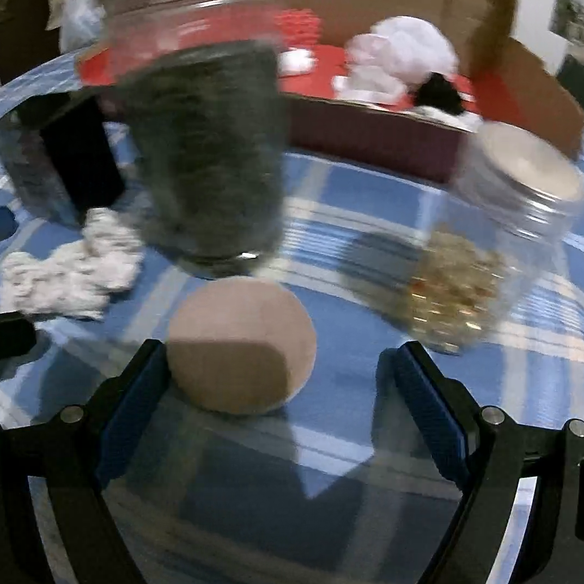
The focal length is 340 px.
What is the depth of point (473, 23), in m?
0.266
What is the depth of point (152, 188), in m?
0.112
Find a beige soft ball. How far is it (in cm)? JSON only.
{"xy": [242, 339], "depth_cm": 11.2}
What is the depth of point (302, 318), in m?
0.119
